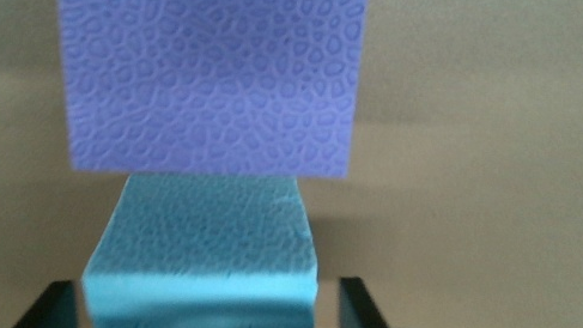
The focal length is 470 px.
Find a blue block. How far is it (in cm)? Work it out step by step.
Pixel: (200, 295)
Endpoints: (84, 291), (316, 291)
Size in the image = 316 - 84 = 232 px
True size: about 5.7 cm
Depth = focal length * true size / size in the image = 470 * 5.7 / 232 = 11.5 cm
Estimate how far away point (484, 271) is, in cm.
17.9
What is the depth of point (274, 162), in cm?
10.1
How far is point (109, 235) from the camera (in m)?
0.125
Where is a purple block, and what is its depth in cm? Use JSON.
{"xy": [212, 24], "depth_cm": 9.1}
